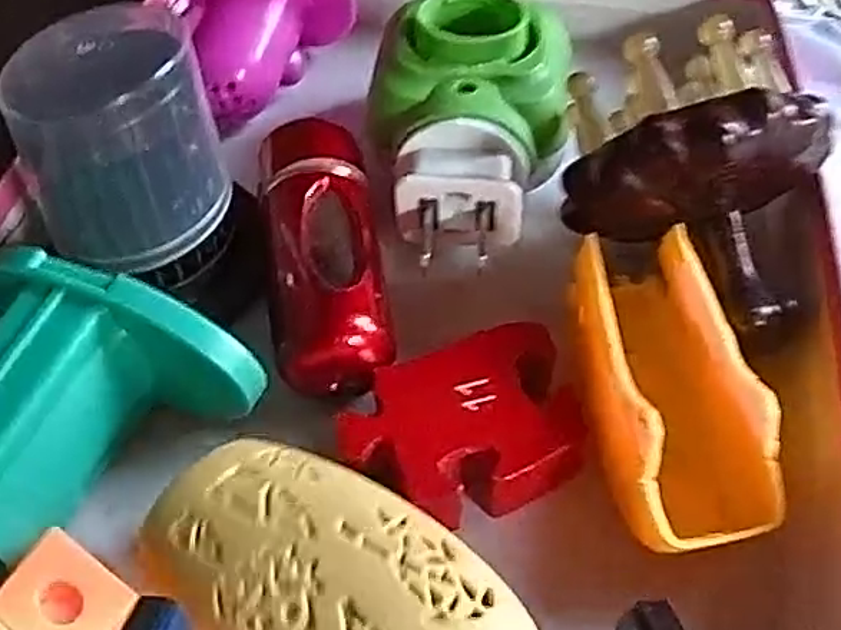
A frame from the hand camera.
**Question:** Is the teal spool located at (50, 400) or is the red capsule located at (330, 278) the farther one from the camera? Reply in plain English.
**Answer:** Between the teal spool located at (50, 400) and the red capsule located at (330, 278), the greater distance from the camera belongs to the red capsule.

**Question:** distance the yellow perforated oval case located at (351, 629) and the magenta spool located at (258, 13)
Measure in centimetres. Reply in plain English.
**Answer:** The Euclidean distance from the yellow perforated oval case located at (351, 629) to the magenta spool located at (258, 13) measures 18 cm.

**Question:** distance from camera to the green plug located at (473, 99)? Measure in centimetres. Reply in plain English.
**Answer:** The range from the camera to the green plug located at (473, 99) is 19 cm.

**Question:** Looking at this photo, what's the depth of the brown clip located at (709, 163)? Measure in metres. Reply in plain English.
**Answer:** Relative to the camera, the brown clip located at (709, 163) sits at a depth of 0.16 m.

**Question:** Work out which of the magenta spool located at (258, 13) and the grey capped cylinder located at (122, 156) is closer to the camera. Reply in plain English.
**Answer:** Comparing the magenta spool located at (258, 13) with the grey capped cylinder located at (122, 156), the nearer to the camera is the grey capped cylinder.

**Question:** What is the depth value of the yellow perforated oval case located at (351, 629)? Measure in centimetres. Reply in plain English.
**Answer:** The z-distance from the camera to the yellow perforated oval case located at (351, 629) is 13 cm.

